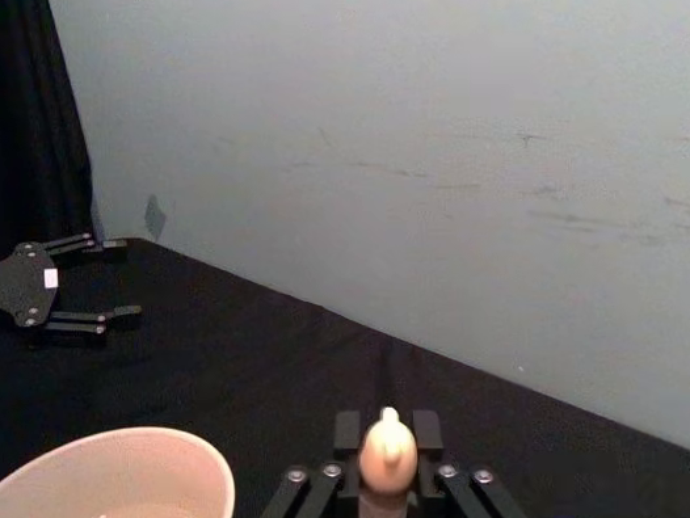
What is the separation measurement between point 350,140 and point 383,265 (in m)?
0.133

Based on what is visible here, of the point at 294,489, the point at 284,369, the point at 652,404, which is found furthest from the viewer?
the point at 284,369

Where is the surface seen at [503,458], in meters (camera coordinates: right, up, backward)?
(0.117, -0.148, -0.377)

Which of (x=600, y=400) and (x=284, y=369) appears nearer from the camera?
(x=600, y=400)

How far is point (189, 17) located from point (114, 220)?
457mm

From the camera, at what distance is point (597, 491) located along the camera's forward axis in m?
0.343

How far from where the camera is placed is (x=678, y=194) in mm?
342

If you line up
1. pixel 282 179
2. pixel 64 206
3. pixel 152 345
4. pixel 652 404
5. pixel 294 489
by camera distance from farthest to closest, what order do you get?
pixel 64 206, pixel 282 179, pixel 152 345, pixel 652 404, pixel 294 489

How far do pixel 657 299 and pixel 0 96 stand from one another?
1.018 m

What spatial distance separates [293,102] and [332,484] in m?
0.495

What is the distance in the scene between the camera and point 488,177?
0.434m

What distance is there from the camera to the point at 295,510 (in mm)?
122

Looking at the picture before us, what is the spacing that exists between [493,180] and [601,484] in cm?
24.4

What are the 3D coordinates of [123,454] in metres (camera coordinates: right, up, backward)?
(-0.130, -0.115, -0.306)

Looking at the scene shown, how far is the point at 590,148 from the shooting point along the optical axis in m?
0.372

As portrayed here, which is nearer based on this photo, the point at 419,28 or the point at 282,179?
the point at 419,28

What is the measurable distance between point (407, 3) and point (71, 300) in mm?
542

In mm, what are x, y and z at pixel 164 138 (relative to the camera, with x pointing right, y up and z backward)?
(-263, 176, -763)

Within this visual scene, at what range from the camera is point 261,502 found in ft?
1.127

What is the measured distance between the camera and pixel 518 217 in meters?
0.426

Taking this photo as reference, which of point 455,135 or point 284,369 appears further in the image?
point 284,369

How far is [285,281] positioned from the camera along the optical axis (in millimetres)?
667

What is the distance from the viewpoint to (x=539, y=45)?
0.376 metres
